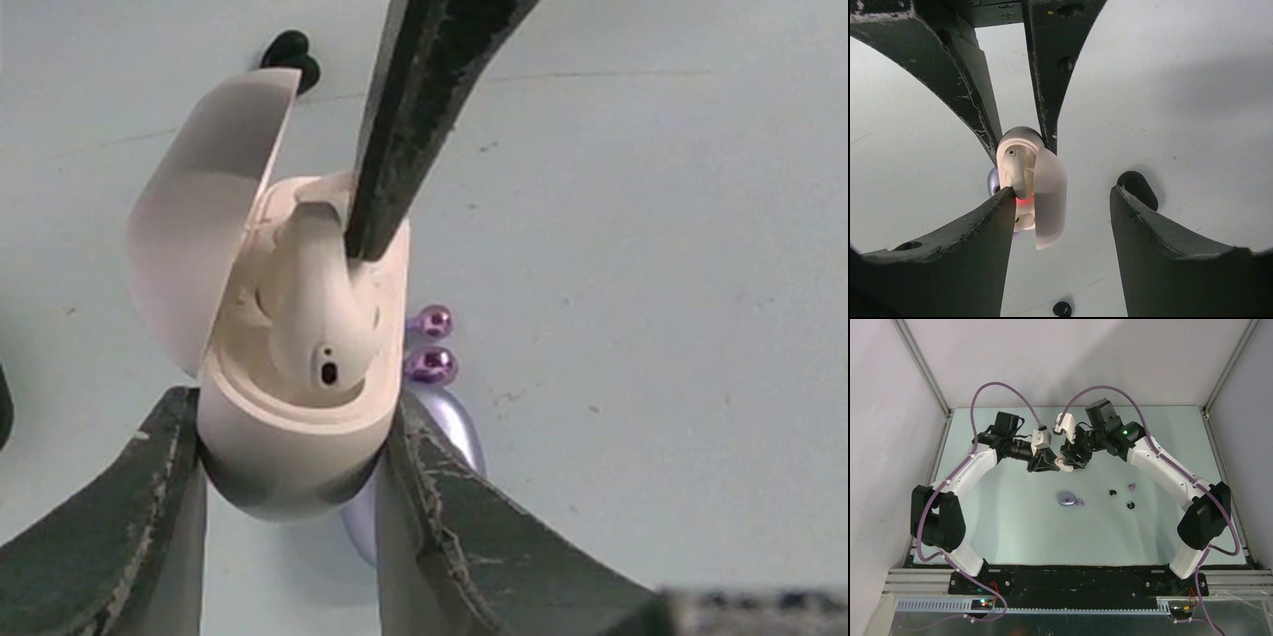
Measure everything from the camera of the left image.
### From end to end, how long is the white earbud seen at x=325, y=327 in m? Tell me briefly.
Estimated 0.023 m.

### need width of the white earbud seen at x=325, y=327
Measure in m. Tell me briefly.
It measures about 0.011 m.

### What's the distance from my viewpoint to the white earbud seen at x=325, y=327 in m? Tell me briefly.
About 0.117 m from the camera.

